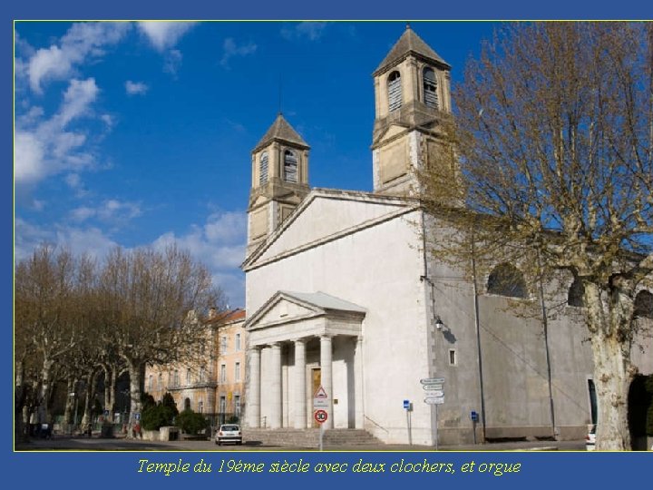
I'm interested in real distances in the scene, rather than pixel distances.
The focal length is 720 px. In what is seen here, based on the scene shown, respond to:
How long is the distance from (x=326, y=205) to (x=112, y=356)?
19.7 metres

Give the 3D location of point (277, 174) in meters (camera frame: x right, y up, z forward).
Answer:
(-2.85, 4.06, 41.66)

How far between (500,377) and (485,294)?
10.8 ft

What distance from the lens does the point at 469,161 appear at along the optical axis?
19787 millimetres

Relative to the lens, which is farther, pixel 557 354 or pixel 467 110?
pixel 557 354

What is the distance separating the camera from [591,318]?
1826 cm

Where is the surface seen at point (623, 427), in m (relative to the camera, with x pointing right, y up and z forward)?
(7.14, -4.39, 17.34)

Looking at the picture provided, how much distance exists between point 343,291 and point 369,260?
216 centimetres

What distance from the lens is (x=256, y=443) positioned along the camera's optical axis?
30.4m

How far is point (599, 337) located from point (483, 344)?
10.3 metres

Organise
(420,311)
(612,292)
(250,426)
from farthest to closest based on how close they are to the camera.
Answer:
(250,426)
(420,311)
(612,292)

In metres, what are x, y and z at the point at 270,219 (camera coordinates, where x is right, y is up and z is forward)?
(-3.14, 1.46, 40.66)

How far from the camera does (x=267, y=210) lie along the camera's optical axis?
41.2 meters

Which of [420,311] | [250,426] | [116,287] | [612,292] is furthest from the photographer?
[116,287]

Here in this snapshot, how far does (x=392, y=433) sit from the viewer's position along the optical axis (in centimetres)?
2767

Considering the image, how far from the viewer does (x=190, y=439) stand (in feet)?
124

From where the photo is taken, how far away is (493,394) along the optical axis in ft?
91.3

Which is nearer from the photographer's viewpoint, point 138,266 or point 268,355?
point 268,355

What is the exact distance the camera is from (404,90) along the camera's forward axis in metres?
32.7

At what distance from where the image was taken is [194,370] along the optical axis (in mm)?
44833

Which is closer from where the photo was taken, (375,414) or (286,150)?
(375,414)

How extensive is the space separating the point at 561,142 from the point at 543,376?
14406 mm

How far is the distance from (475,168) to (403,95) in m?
14.0
